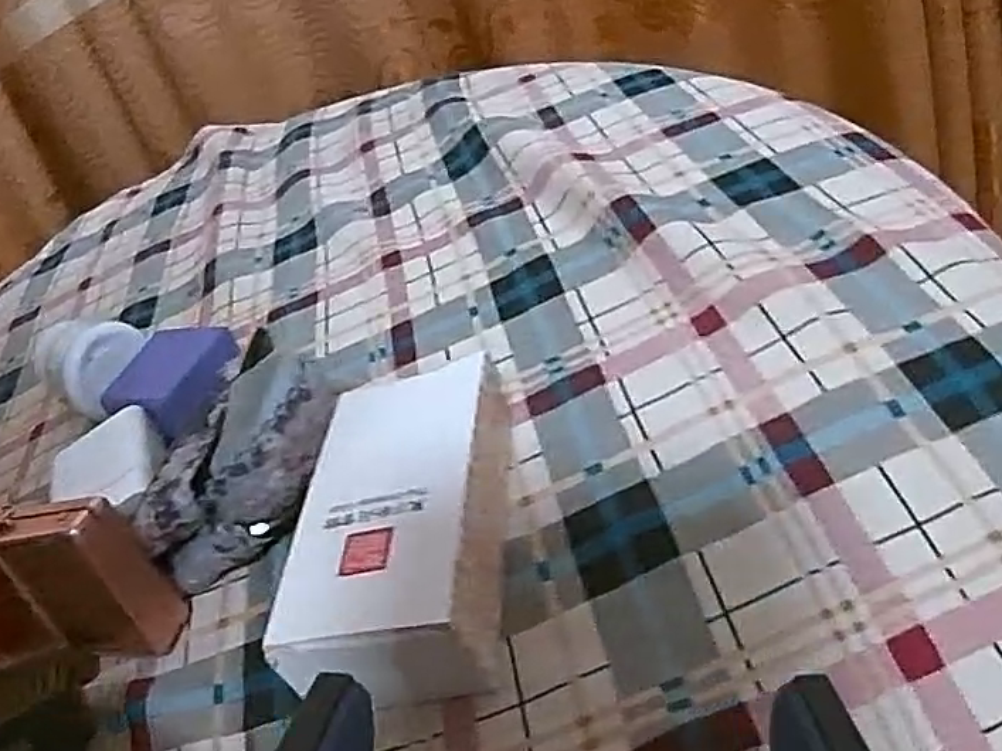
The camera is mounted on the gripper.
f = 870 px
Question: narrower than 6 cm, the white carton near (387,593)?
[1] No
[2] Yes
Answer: 2

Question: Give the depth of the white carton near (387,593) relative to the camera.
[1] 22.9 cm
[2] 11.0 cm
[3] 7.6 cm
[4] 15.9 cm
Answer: 4

